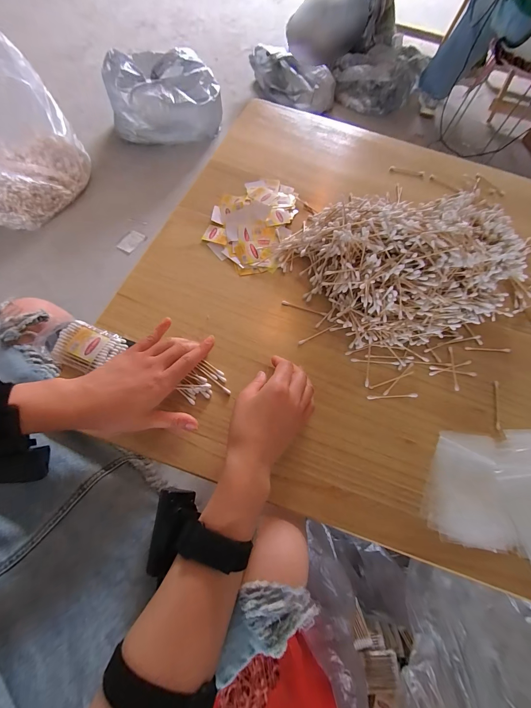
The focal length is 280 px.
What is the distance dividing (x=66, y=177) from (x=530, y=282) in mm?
1448

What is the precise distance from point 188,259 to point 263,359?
20.7 cm

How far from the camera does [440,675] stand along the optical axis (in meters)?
0.44

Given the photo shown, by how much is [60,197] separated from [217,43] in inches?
53.78

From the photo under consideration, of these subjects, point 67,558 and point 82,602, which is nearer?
point 82,602

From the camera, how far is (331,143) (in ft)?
1.88

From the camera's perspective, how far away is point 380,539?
0.32m

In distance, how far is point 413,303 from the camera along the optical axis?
1.265 feet

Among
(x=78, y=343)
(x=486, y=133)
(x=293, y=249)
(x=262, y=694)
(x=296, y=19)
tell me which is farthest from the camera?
(x=296, y=19)

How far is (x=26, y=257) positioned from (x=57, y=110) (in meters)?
0.55

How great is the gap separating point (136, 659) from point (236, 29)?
2574mm

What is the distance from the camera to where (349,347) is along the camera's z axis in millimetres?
405

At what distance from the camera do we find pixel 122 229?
3.548 feet

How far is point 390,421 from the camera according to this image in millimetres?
368

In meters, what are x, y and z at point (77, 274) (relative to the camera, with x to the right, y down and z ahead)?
(-0.692, -0.294, 1.042)

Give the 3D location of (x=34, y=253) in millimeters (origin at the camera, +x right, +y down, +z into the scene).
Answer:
(-859, -373, 1053)

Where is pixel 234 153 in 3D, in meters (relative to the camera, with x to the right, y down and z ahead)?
(-0.059, -0.386, 0.547)

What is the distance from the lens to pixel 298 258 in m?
0.46

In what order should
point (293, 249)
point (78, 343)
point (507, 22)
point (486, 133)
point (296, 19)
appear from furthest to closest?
point (296, 19) > point (486, 133) > point (507, 22) > point (293, 249) > point (78, 343)

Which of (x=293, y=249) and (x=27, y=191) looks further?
(x=27, y=191)

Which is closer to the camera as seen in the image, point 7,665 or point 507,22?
point 7,665

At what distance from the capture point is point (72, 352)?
0.36 metres

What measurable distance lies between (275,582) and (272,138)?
28.75 inches
